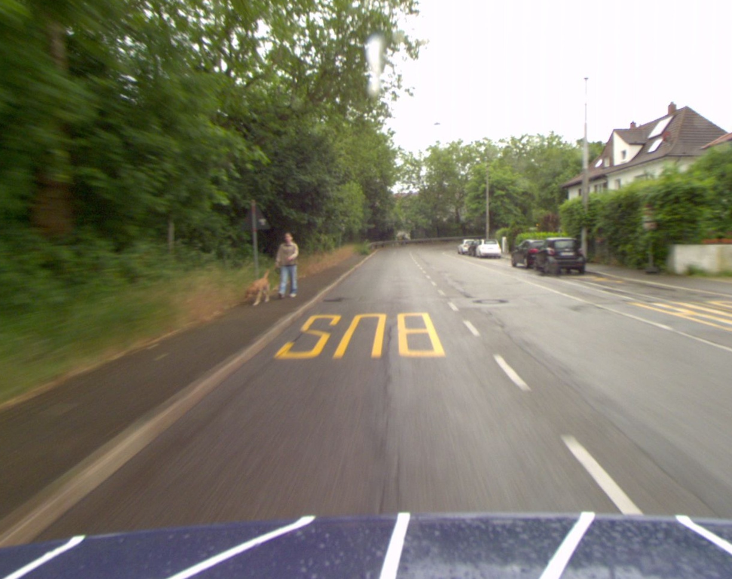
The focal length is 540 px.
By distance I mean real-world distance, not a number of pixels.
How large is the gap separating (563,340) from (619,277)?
514 inches

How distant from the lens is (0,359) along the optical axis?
21.6 ft

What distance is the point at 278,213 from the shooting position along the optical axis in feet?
66.2

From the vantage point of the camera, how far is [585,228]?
2773 cm

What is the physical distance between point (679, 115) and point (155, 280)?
1781 inches

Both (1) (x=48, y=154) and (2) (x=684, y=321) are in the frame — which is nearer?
(1) (x=48, y=154)

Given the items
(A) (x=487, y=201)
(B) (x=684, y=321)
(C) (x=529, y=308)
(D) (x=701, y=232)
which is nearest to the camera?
(B) (x=684, y=321)

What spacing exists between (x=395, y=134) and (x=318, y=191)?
1708 inches

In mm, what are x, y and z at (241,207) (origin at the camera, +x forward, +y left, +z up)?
(18994, 4209, 2887)

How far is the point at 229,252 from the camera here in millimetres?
17801

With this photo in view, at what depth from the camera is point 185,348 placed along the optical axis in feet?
27.2

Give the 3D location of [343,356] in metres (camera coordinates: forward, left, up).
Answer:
(8.00, 0.28, -0.94)

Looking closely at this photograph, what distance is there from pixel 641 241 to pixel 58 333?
67.2 feet

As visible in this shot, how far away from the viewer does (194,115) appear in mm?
11349

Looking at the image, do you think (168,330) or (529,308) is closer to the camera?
(168,330)

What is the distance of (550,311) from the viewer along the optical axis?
38.5ft

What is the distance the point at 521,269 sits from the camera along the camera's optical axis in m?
26.2

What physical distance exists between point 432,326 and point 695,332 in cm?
451

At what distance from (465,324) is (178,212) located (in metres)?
6.51

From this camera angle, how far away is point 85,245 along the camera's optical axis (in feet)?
31.8

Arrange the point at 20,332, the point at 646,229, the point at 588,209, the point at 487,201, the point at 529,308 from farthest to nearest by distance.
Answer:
the point at 487,201 > the point at 588,209 > the point at 646,229 > the point at 529,308 > the point at 20,332

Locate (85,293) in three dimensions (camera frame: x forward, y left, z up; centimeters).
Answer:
(860, 419, -3)
